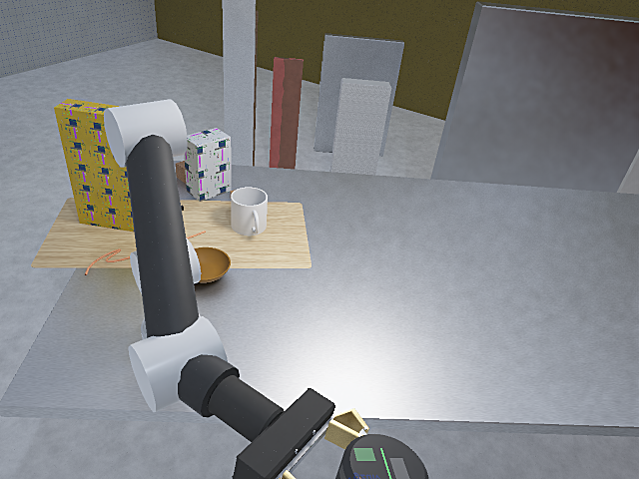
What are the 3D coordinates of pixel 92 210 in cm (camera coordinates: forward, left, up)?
(120.2, 54.5, 7.1)

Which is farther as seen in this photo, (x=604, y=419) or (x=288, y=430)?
(x=604, y=419)

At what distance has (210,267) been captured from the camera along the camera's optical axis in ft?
3.736

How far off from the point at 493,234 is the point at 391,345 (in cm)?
54.7

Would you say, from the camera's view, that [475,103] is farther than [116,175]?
Yes

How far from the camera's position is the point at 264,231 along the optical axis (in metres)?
1.282

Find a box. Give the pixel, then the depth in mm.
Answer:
(208, 164), 1317 mm

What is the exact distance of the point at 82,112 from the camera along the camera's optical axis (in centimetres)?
105.5

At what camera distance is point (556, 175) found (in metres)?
2.204

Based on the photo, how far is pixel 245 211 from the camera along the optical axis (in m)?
1.215

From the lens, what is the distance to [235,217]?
1.240 meters

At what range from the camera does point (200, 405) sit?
1.848 ft

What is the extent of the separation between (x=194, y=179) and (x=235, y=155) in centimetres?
142.4

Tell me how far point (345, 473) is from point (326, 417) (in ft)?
0.341

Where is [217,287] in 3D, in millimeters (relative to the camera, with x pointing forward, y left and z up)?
(1094, 223, -106)

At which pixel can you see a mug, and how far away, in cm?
(249, 216), 122.4 cm

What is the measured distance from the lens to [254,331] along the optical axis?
1001mm

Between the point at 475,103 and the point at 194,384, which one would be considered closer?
the point at 194,384

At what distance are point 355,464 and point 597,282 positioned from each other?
101.4cm
